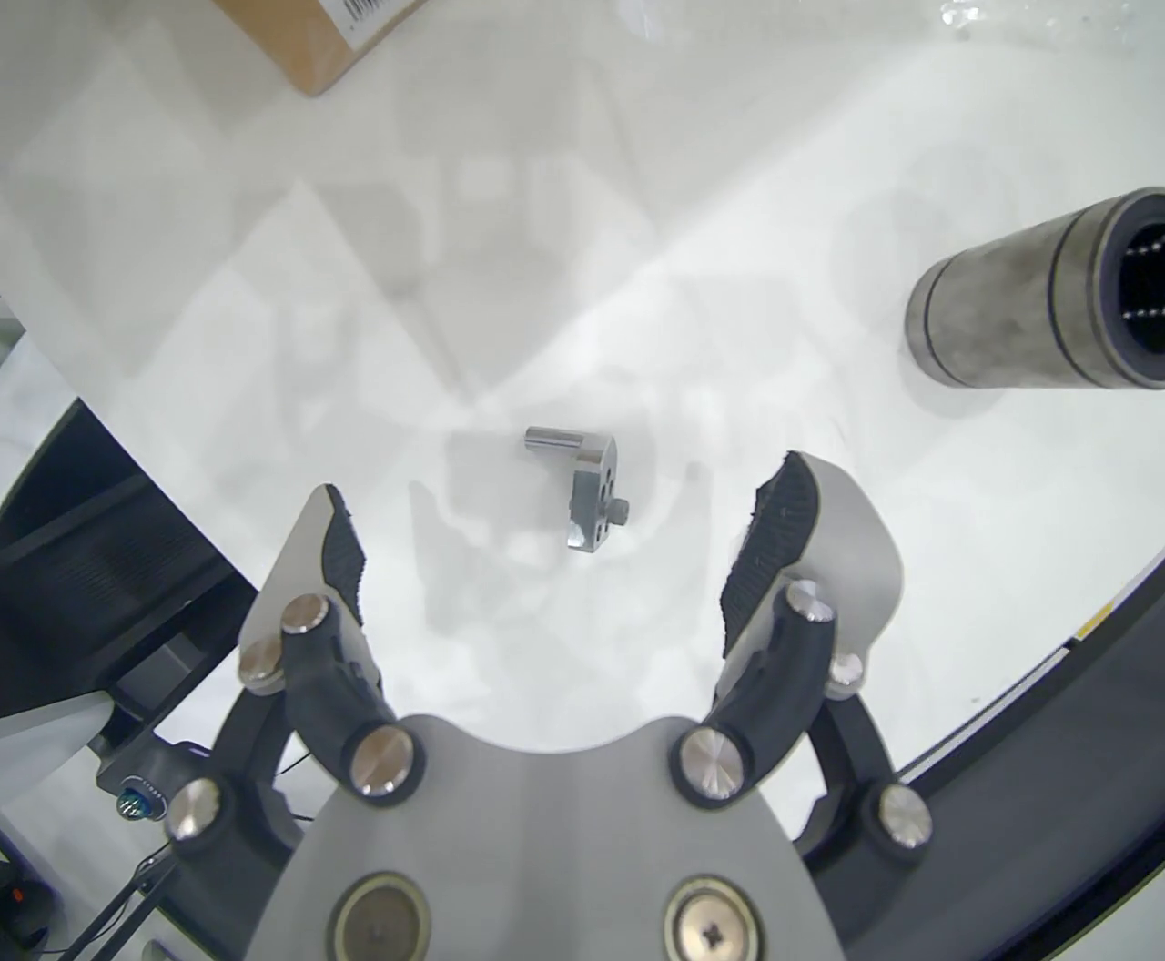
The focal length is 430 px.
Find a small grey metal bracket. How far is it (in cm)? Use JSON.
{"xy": [591, 489], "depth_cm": 15.2}
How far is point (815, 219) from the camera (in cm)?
15.3
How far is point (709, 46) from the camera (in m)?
0.146
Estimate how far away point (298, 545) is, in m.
0.097
